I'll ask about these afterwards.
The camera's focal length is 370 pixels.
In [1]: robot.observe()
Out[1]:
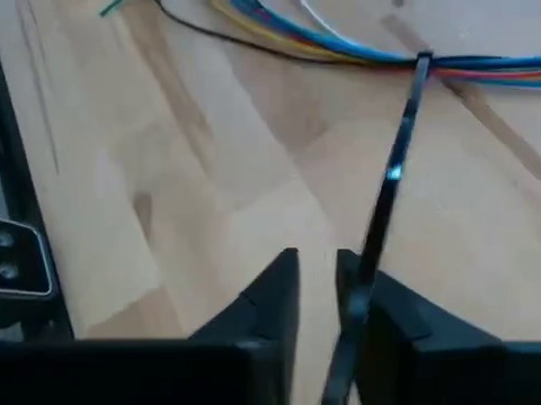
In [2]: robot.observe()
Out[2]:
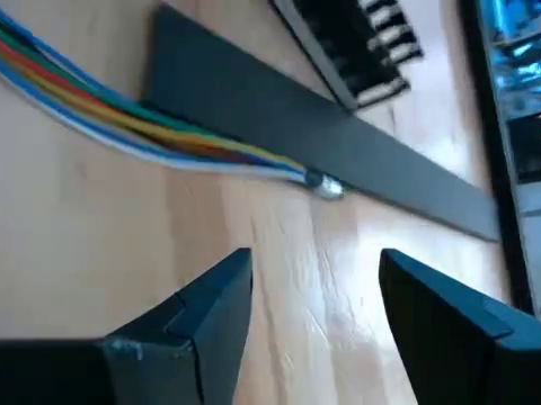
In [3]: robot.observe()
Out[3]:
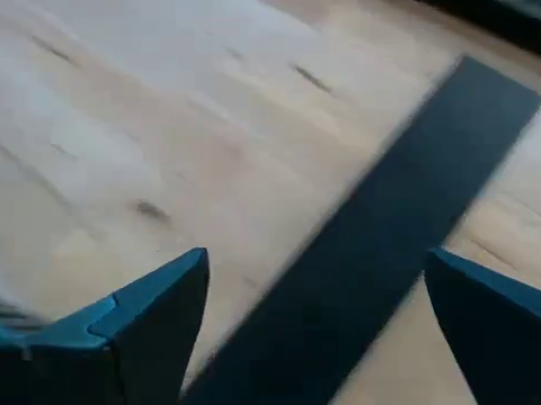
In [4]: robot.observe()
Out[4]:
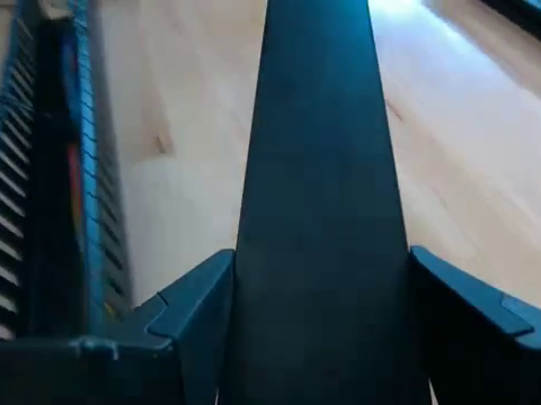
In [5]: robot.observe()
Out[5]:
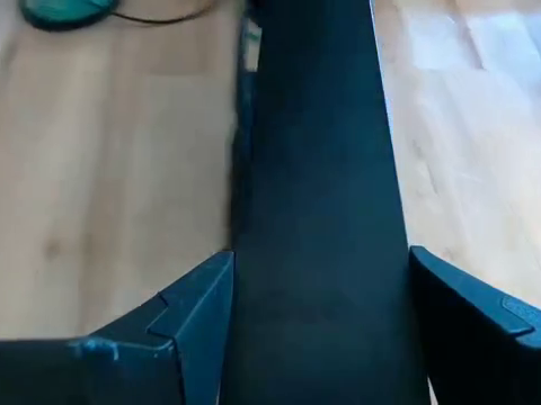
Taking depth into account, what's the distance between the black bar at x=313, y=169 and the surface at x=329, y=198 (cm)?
1.1 centimetres.

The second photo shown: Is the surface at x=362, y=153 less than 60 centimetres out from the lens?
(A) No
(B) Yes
(B)

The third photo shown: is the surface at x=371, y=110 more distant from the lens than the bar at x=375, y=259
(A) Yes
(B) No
(A)

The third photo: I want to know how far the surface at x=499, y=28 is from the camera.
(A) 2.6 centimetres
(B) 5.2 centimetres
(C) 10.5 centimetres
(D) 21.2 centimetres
(D)

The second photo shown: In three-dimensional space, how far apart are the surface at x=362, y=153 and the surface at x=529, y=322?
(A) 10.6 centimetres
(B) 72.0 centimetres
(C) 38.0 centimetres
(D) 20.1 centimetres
(D)

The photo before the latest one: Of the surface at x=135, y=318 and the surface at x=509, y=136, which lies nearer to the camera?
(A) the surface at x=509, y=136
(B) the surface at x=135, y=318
(B)

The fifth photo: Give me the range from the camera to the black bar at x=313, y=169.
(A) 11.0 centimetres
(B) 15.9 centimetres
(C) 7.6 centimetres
(A)

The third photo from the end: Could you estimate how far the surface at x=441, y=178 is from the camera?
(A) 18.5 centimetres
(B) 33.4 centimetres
(A)

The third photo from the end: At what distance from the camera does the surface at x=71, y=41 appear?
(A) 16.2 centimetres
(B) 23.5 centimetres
(B)

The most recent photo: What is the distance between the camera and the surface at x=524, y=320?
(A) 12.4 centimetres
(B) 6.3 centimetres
(B)

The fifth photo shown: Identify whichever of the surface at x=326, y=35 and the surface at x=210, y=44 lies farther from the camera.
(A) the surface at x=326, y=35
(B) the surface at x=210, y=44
(B)

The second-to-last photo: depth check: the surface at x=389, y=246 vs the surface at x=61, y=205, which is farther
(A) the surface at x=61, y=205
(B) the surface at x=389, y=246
(A)

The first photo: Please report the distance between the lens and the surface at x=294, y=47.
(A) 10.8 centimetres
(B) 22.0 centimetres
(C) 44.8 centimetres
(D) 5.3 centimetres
(B)

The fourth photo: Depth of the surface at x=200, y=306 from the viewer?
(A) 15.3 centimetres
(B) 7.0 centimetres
(B)

